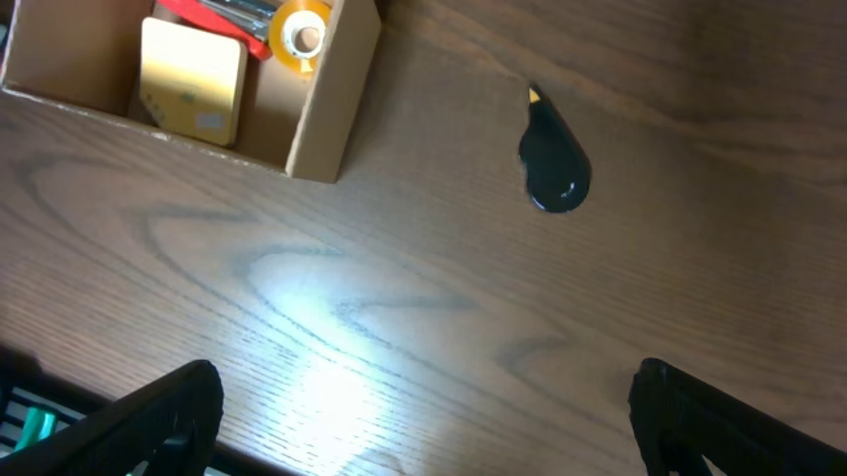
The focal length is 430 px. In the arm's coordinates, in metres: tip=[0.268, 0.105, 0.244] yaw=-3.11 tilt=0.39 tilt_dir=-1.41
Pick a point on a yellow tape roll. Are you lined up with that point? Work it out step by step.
Yellow tape roll: pixel (305, 40)
Where the gripper would land: (437, 266)
Error right in the image ≈ -0.103 m
Error up in the image ≈ 0.177 m
Image right, in the arm's axes = (cos(yaw), sin(yaw)) = (cos(-3.11), sin(-3.11)) = (-1.000, -0.032)
Image up, in the arm's axes = (-sin(yaw), cos(yaw)) = (0.032, -1.000)
Move = error right · image right + error up · image up = -0.103 · (-1.000, -0.032) + 0.177 · (0.032, -1.000) = (0.109, -0.174) m
New position = tip + move = (0.268, 0.105) + (0.109, -0.174) = (0.377, -0.069) m
Length of the move = √(0.109² + (-0.174)²) = 0.205 m
Lined up (within 0.02 m)? 0.205 ≥ 0.02, so no
